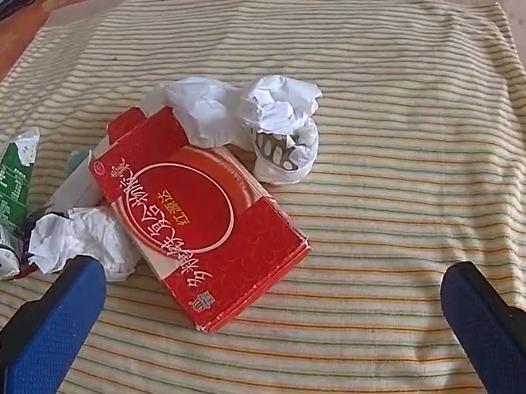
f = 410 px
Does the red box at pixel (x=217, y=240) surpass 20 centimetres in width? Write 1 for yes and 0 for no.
0
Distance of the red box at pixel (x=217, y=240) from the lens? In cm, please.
21.7 centimetres
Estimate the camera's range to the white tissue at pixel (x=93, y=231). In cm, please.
22.7 centimetres
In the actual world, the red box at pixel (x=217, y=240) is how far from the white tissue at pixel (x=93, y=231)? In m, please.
0.080 metres
